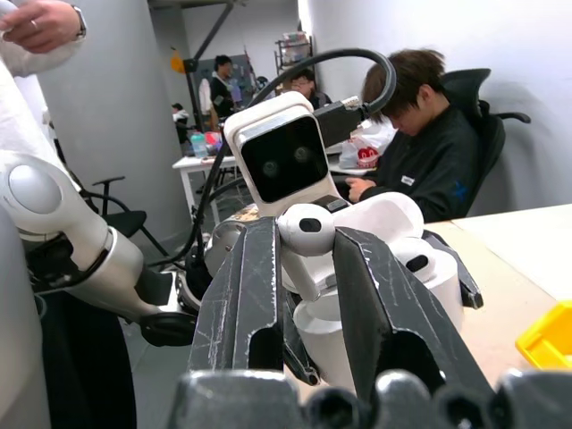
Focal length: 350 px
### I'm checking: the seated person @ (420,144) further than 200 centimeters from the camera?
No

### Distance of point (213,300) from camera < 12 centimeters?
Yes

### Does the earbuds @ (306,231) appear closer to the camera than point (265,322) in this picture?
No

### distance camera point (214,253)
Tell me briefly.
Estimated at 29 centimeters.

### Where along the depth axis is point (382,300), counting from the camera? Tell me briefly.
Looks like 6 centimeters.

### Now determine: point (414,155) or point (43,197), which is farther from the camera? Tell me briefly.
Probably point (414,155).

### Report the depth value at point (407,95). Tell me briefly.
Depth: 99 centimeters.

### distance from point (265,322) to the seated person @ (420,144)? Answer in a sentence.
My estimate is 109 centimeters.

